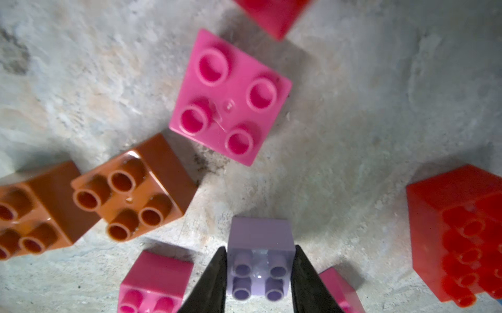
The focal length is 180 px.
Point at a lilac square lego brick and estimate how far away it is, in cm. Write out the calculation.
Pixel: (262, 249)
Endpoints: (227, 257), (292, 261)
Apparent size = sqrt((292 - 227)**2 + (261 - 257)**2) = 65 px
Real size ~ 3.1 cm
Distance from the camera = focal length * real size / apparent size = 180 * 3.1 / 65 = 8.6 cm
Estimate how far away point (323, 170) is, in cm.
8.6
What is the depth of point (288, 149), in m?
0.08
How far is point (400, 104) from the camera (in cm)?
7.5
